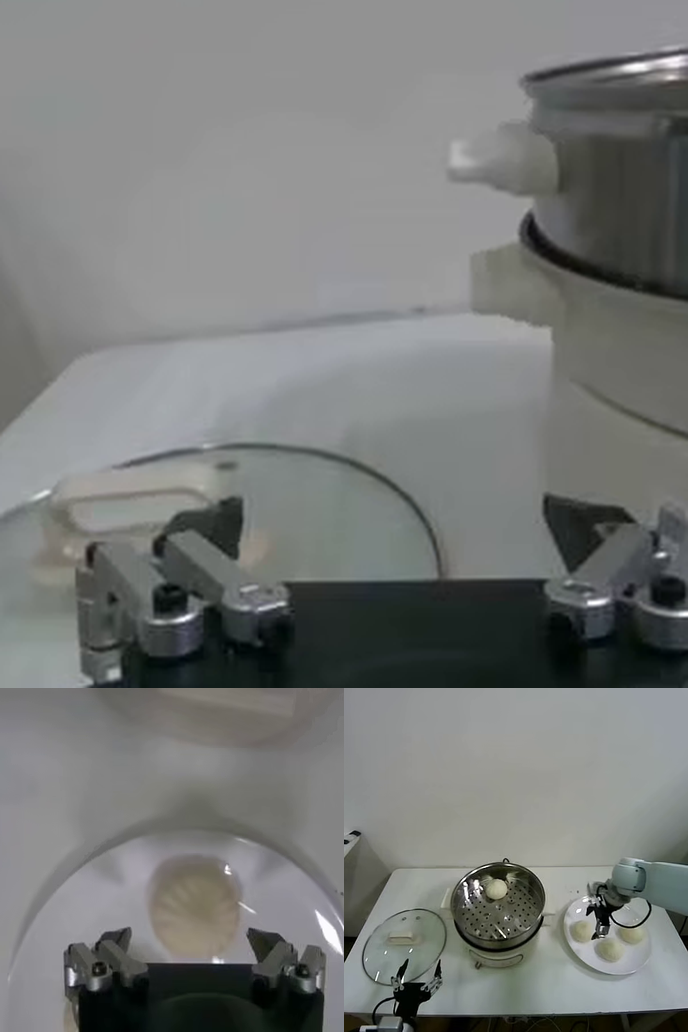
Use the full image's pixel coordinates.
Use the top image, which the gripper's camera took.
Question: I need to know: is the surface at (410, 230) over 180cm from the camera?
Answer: no

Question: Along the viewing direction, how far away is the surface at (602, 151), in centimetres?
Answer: 28.3cm

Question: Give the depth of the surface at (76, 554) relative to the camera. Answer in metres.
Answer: 0.384m

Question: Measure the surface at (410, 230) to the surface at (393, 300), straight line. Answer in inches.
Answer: 2.8in

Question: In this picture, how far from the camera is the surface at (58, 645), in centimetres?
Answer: 37.6cm

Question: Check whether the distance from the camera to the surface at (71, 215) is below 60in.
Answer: yes

